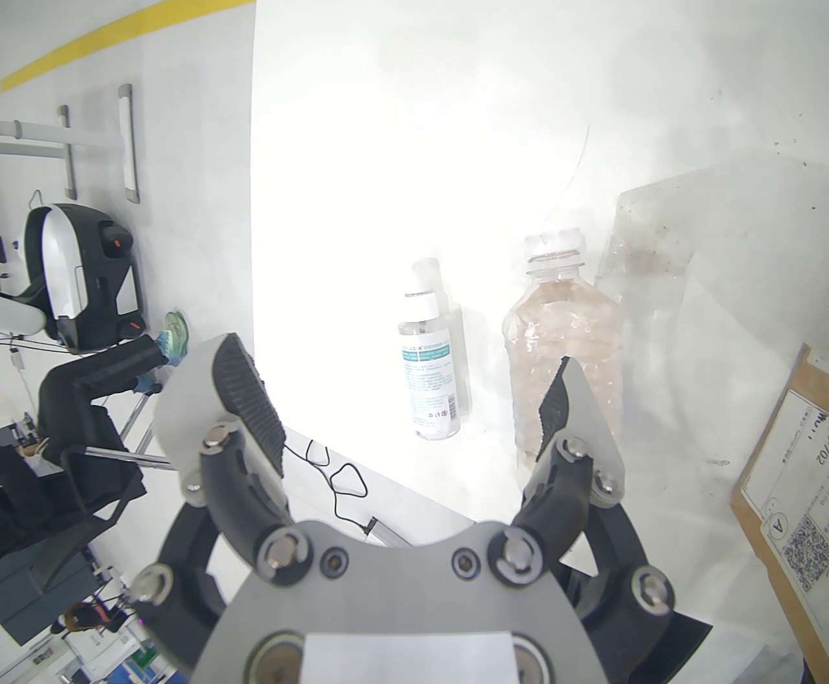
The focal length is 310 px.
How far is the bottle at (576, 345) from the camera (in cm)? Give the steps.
Physical size ≈ 6.5 cm
Edge pixels: (507, 353), (621, 340)
Size in pixels = sqrt((621 - 507)^2 + (353 - 340)^2) = 115 px
Distance = focal length * physical size / size in pixels = 310 * 6.5 / 115 = 17.5 cm
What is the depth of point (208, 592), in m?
0.068
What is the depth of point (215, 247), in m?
1.213
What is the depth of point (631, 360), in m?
0.203
